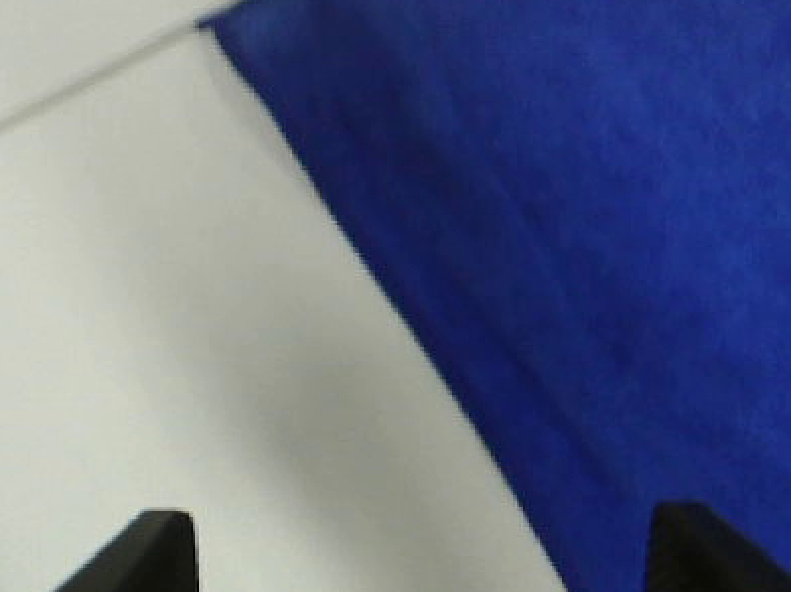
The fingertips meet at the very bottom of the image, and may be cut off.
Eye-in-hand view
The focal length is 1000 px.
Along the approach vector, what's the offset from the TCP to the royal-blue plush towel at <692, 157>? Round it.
Approximately 8in.
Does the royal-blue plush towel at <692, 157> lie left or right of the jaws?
Right.
